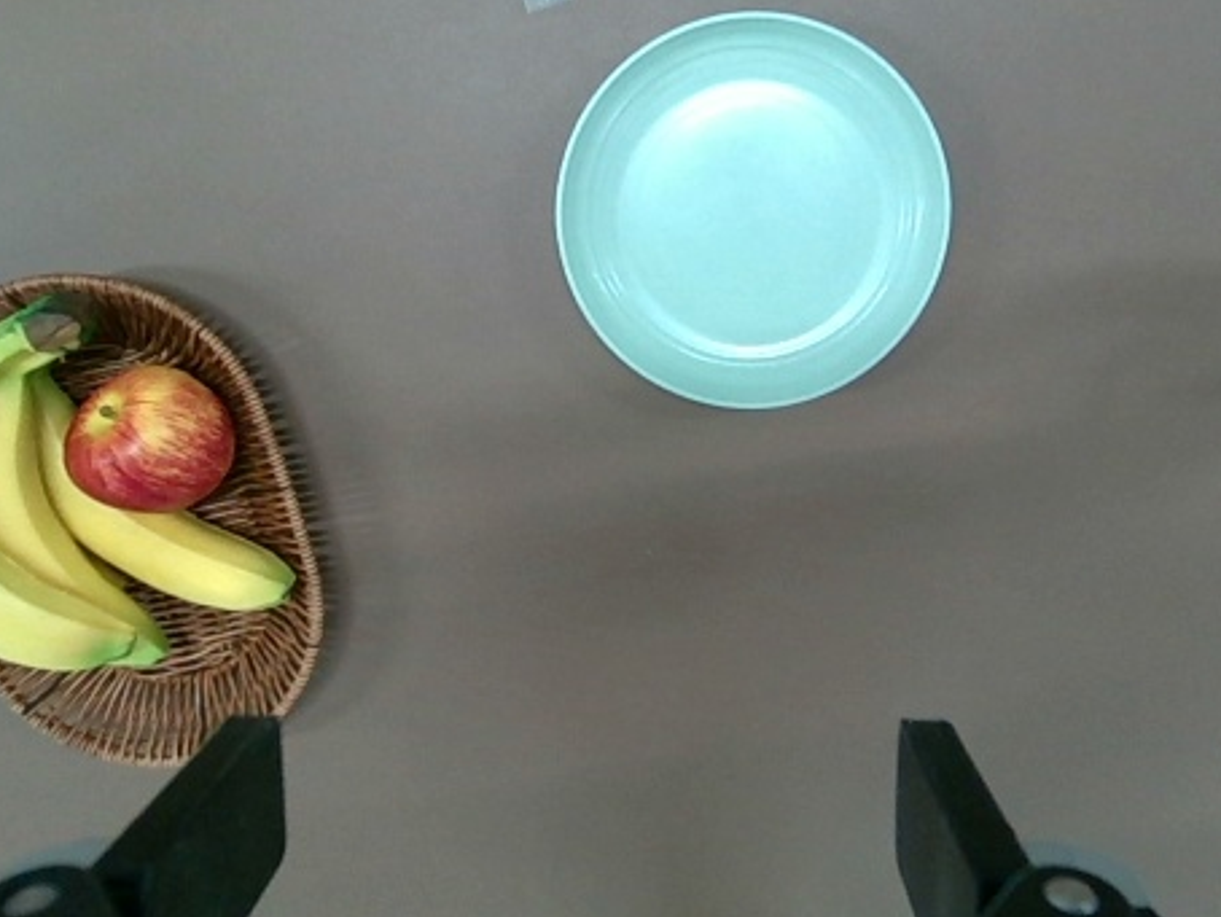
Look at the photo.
To slide the wicker basket at [229, 665] away from the centre of the photo, which side of it should you push on, right or left?

Right.

Pushing it toward the image centre, which direction does the wicker basket at [229, 665] go: right or left?

Right.

